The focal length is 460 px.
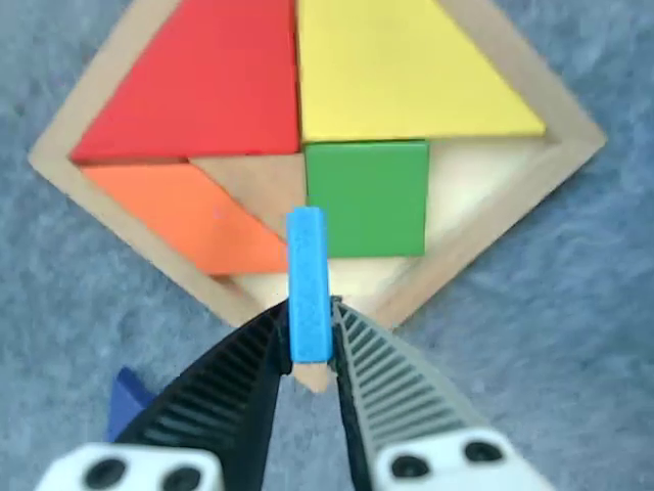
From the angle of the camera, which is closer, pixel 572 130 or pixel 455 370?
pixel 572 130

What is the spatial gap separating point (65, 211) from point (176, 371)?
69mm

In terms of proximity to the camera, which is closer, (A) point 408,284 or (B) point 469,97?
(B) point 469,97

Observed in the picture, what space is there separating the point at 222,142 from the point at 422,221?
0.210 ft

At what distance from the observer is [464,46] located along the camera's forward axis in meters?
0.124

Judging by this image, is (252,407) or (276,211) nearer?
(252,407)

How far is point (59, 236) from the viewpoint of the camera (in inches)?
6.23

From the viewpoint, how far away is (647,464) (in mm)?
178

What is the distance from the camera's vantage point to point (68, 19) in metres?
0.134

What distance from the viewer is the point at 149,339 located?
171mm

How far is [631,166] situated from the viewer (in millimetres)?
142

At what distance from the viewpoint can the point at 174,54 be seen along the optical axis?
12.7 cm

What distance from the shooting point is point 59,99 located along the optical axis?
0.468 ft

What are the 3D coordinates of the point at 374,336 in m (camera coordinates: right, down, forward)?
(0.011, 0.021, 0.109)

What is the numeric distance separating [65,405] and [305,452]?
0.096 meters

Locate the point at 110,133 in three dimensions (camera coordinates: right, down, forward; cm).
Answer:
(-6.3, -3.3, 13.5)

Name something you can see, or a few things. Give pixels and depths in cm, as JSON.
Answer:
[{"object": "wooden tray", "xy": [574, 153], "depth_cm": 13.2}]
